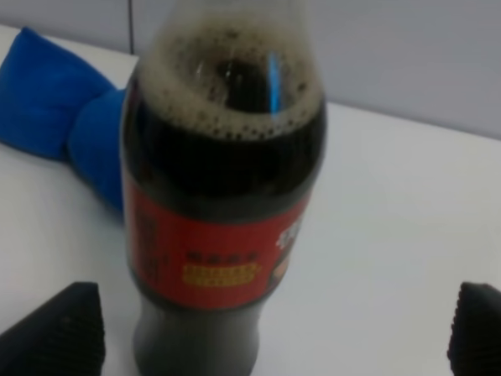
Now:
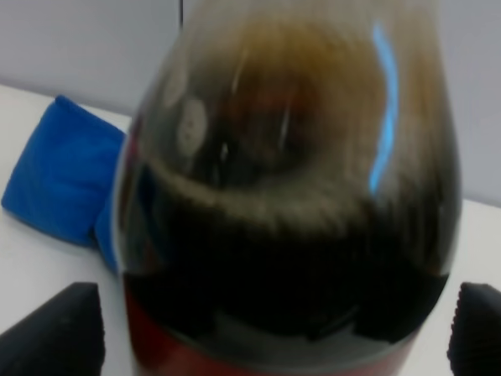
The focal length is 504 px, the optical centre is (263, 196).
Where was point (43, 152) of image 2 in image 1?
[15, 79]
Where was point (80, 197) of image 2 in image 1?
[52, 118]
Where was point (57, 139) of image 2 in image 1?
[27, 67]
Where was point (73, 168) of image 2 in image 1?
[44, 92]
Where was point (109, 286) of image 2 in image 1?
[84, 192]
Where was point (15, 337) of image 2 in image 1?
on the gripper
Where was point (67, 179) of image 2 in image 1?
[39, 102]
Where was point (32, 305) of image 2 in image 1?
[21, 208]
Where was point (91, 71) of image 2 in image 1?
[45, 1]
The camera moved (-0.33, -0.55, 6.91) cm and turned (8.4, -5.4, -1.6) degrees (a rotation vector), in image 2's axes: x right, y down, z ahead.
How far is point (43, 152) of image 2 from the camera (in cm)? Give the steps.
Match in image 1: (15, 79)
Lens distortion: small
Without the rotation = (15, 79) rotated by (-8.4, 5.4, 1.6) degrees = (79, 152)
Shift in x = 79 - 43 = 36 px
Pixels from centre = 79 - 263 = -184 px
Depth = (focal length * move right - pixels from centre * move ahead) / shift = (504 * (-0.33) - (-184) * 6.91) / 36 = (-166.32 - (-1271.44)) / 36 = 1105.12 / 36 = 30.7 cm
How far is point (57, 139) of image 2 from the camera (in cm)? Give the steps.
Match in image 1: (27, 67)
Lens distortion: small
Without the rotation = (27, 67) rotated by (-8.4, 5.4, 1.6) degrees = (90, 141)
Shift in x = 90 - 57 = 33 px
Pixels from centre = 90 - 263 = -173 px
Depth = (focal length * move right - pixels from centre * move ahead) / shift = (504 * (-0.33) - (-173) * 6.91) / 33 = (-166.32 - (-1195.43)) / 33 = 1029.11 / 33 = 31.2 cm
